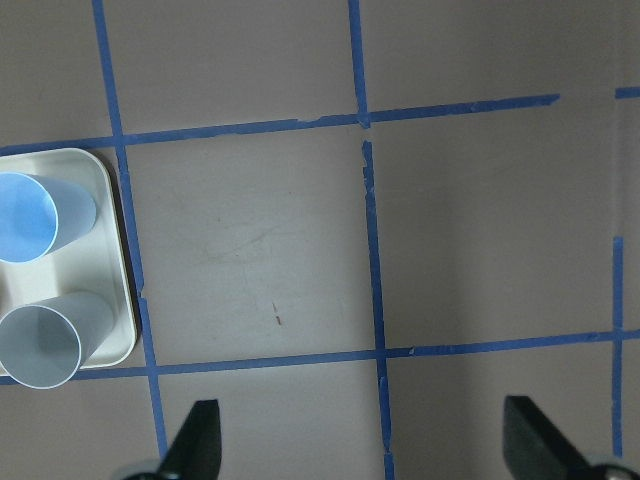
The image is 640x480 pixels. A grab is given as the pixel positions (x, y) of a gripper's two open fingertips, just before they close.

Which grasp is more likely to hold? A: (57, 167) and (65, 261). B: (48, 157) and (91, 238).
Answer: B

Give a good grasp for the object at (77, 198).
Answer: [[47, 215], [99, 209]]

